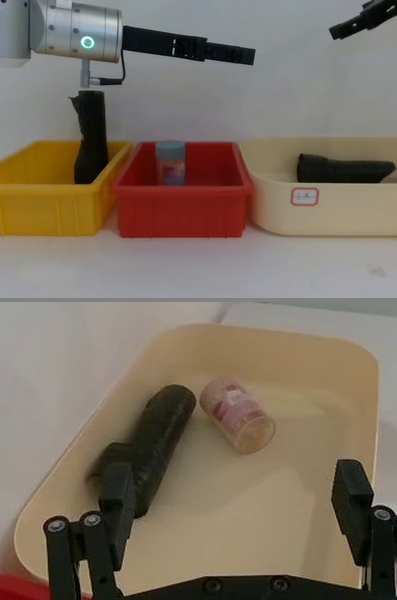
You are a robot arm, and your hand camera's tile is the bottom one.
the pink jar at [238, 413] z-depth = 47.3 cm
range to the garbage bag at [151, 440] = 44.2 cm
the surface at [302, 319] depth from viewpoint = 71.3 cm
